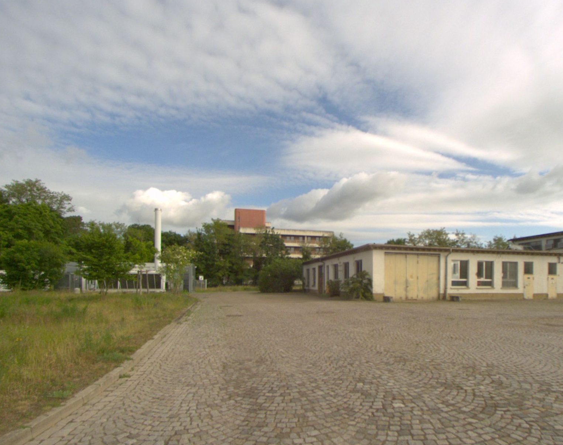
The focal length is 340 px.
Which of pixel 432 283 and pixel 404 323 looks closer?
pixel 404 323

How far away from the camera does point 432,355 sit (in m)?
6.65

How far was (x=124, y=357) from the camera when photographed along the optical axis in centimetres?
684

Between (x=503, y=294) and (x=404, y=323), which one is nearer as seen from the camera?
(x=404, y=323)

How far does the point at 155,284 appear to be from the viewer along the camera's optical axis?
1413 inches

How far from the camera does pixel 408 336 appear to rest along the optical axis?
9.07 m

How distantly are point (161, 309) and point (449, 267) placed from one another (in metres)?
21.3

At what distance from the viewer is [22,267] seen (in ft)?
106

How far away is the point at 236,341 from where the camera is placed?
9101 mm

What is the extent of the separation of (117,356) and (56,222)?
5757 cm

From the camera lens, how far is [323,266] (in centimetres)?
3766

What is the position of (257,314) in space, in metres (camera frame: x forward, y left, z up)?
(16.16, 1.13, -4.52)

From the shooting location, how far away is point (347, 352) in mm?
7296

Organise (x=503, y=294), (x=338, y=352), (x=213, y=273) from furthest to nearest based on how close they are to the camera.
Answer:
(x=213, y=273) > (x=503, y=294) > (x=338, y=352)

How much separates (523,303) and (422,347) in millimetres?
21325

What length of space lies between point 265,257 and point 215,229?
13578 millimetres

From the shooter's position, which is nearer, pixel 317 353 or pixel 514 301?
pixel 317 353

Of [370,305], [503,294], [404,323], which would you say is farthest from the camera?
[503,294]

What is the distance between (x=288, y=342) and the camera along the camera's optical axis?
8.74 meters

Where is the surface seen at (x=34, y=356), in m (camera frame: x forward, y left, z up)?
(6.48, 4.63, -2.54)

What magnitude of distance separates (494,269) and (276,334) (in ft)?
79.0

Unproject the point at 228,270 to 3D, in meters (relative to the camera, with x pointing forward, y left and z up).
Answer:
(69.24, 10.48, -9.85)

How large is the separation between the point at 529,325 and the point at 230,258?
61.1 m
